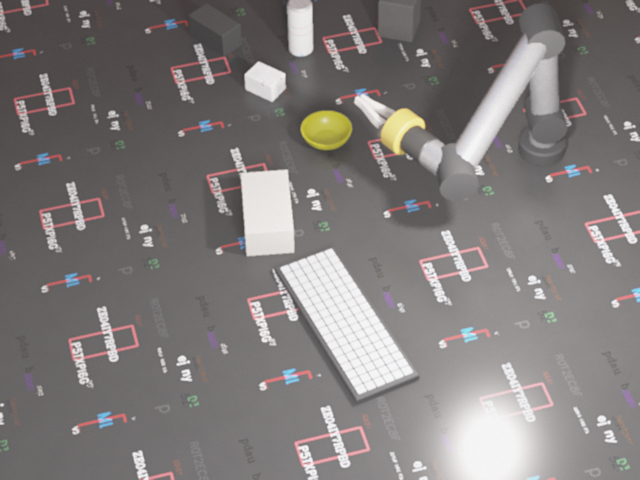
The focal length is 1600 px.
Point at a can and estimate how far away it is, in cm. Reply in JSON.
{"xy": [300, 27], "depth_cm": 348.7}
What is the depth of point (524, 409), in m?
2.898
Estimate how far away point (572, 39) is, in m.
3.580
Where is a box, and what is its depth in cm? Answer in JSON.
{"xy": [265, 81], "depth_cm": 343.5}
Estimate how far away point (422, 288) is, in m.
3.095
